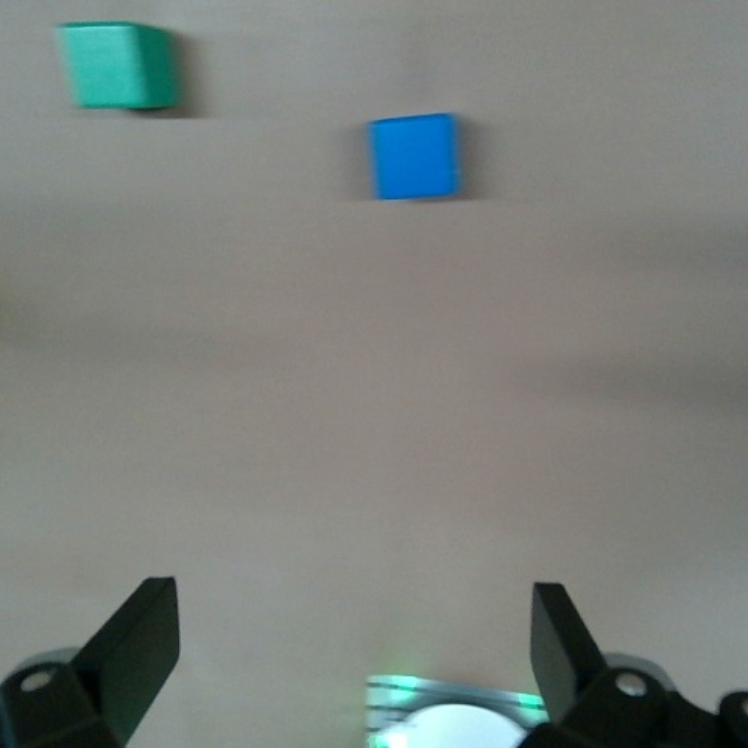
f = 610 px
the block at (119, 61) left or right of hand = left
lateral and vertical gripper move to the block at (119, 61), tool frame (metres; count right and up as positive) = (-0.164, 0.231)
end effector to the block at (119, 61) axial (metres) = 0.241
